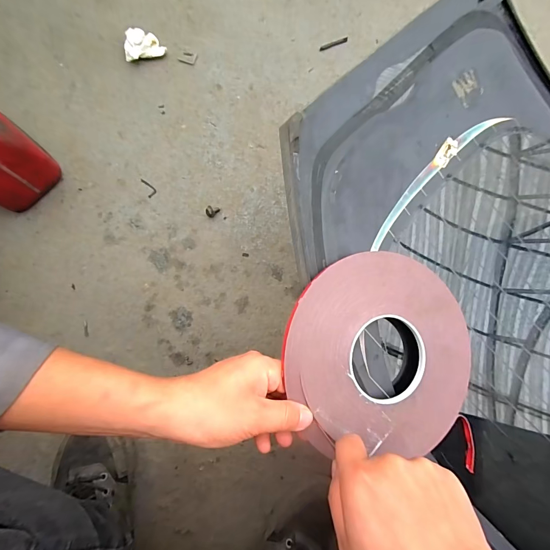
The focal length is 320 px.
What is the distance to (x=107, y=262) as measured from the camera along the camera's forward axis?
52.9 cm

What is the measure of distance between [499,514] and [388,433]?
0.160 m

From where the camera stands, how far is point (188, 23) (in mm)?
602

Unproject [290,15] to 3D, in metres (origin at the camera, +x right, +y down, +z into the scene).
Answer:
(0.029, -0.505, 0.621)

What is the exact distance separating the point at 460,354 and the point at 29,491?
0.370 meters

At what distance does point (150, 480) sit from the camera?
19.21 inches

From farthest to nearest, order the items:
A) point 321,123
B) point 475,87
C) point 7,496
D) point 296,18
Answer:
point 296,18 > point 475,87 > point 321,123 > point 7,496

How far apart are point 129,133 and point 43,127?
5.36 inches

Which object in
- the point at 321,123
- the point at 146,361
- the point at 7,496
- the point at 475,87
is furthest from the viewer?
the point at 146,361

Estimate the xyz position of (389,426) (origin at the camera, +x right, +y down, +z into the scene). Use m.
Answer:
(0.104, 0.138, 0.290)

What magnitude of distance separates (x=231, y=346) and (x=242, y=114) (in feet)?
1.366

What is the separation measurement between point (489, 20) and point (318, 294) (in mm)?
344

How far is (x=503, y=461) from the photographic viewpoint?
330 millimetres

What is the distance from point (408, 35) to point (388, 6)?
1.511ft

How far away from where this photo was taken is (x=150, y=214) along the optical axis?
1.788ft

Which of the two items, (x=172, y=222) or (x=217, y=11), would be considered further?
(x=217, y=11)

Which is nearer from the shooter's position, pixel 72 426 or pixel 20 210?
pixel 72 426

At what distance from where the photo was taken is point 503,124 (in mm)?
350

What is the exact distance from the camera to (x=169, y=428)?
221mm

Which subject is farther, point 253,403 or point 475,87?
point 475,87

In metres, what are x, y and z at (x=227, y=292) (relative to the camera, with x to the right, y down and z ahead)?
(-0.081, 0.029, 0.539)

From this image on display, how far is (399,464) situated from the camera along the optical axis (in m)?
0.208

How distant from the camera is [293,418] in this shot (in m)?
0.252
